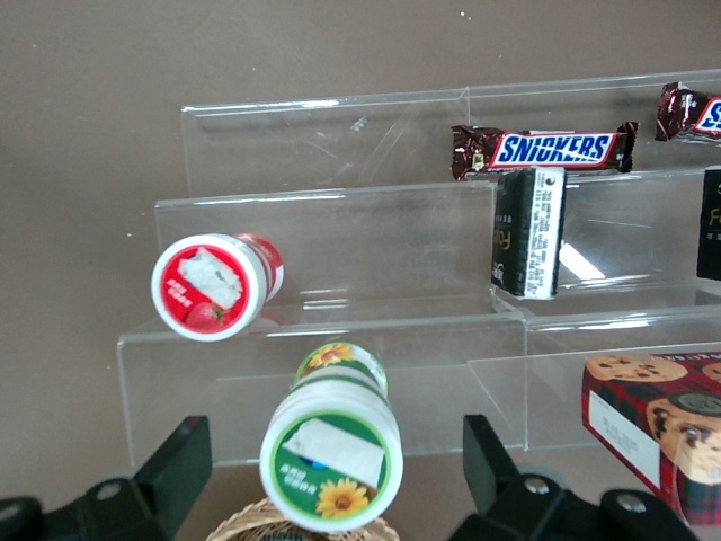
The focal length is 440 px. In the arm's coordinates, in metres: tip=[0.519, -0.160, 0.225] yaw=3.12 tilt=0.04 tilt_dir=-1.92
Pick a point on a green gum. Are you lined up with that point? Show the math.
Green gum: at (331, 453)
Going straight down, the gripper lands at: (339, 413)
Gap right in the picture: about -0.004 m
Gap up in the picture: about -0.015 m
Picture right, in the arm's axes = (cos(yaw), sin(yaw)) = (cos(3.12), sin(3.12)) = (-1.000, 0.022)
Picture up, in the arm's axes = (-sin(yaw), cos(yaw)) = (-0.022, -1.000)
Move = gap right * picture right + gap up * picture up = -0.004 * (-1.000, 0.022) + (-0.015) * (-0.022, -1.000) = (0.004, 0.015) m
Target = tip + move = (0.519, -0.160) + (0.004, 0.015) = (0.523, -0.145) m
Length of the move = sqrt(0.004^2 + 0.015^2) = 0.016 m
Lined up (within 0.02 m)? 0.016 < 0.02, so yes
